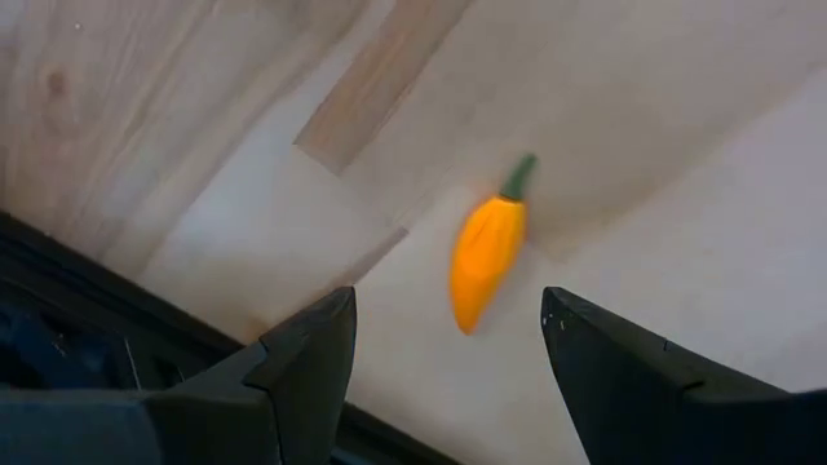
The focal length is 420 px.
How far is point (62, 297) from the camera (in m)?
0.14
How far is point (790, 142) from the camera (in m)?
0.11
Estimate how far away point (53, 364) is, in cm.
13.2
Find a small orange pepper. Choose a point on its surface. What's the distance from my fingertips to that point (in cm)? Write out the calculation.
Where the fingertips would meet: pixel (455, 308), depth ≈ 11.0 cm
Small orange pepper: pixel (489, 256), depth ≈ 12.8 cm
Forward = object depth - fingertip depth = 12.8 - 11.0 = 1.8 cm
Right of the fingertips ≈ 1.2 cm
Down from the fingertips ≈ -1.3 cm
Straight-line distance = sqrt(forward^2 + right^2 + down^2) = sqrt(1.8^2 + 1.2^2 + (-1.3)^2) = 2.5 cm
